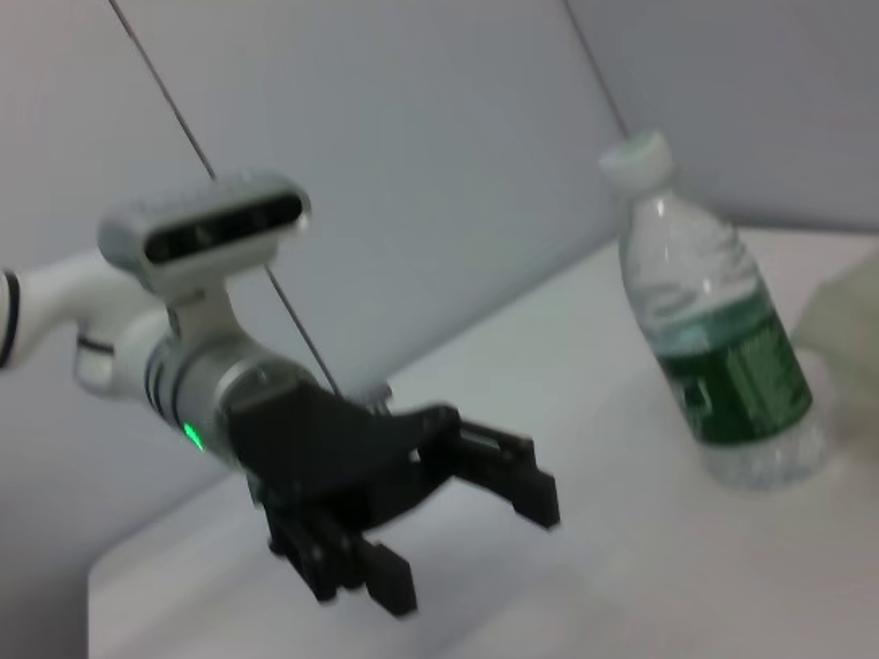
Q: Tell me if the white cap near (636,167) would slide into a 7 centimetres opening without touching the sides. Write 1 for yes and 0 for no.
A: 1
